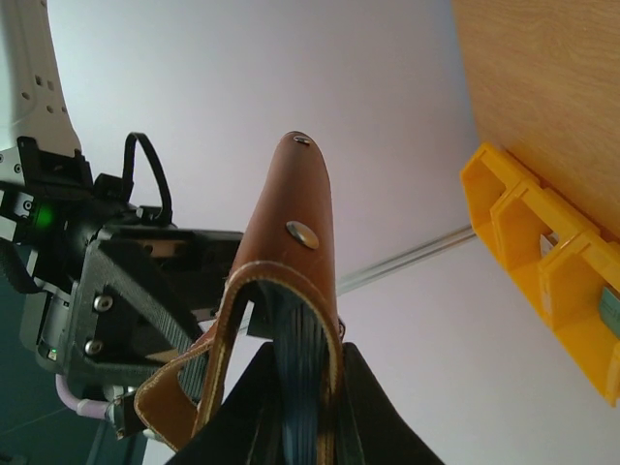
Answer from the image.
<question>What's the distance between the surface at (487,131) and the surface at (385,276)?</question>
<answer>420 mm.</answer>
<question>What's the range from the camera to the surface at (496,366)?</question>
<answer>676 mm.</answer>
<question>So how far is the surface at (67,103) from the surface at (270,128)?</question>
<answer>351 mm.</answer>
